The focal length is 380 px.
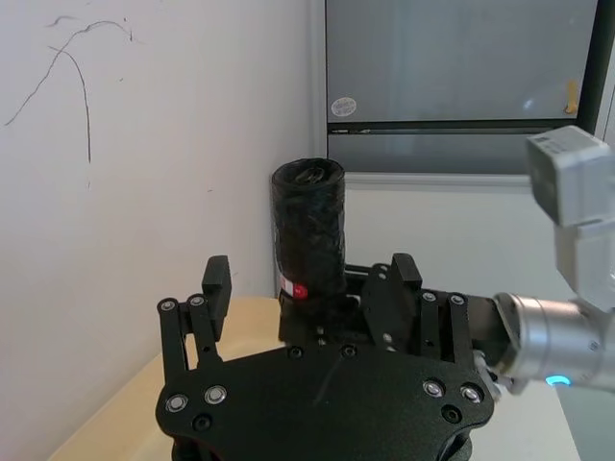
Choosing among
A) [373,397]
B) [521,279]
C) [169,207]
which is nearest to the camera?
[373,397]

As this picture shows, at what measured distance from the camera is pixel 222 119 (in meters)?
0.608

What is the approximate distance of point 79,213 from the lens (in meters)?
0.388

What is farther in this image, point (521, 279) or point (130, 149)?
point (521, 279)

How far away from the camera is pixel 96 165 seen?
403mm

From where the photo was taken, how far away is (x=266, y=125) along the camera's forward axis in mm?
748

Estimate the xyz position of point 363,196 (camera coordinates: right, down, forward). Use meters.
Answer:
(0.108, -0.075, 0.737)

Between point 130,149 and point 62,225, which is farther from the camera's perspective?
point 130,149

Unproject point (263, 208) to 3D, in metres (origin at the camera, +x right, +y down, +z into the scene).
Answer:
(-0.090, -0.053, 0.772)

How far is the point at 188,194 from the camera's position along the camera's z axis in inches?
21.57

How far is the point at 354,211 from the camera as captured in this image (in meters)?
0.753

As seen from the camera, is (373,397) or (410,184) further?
(410,184)

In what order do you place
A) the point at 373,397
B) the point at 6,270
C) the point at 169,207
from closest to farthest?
1. the point at 373,397
2. the point at 6,270
3. the point at 169,207

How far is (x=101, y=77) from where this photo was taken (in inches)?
15.67

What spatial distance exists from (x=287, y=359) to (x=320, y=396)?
16 mm

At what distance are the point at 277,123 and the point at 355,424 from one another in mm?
757

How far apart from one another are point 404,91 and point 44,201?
2.555 ft

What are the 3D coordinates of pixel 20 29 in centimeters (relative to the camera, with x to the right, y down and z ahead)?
(-24.7, -17.7, 32.4)

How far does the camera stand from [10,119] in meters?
0.320

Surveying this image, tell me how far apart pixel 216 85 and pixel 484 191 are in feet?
1.602

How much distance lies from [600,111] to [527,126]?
0.131 metres

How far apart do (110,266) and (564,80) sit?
0.918 meters

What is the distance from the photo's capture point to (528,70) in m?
0.803
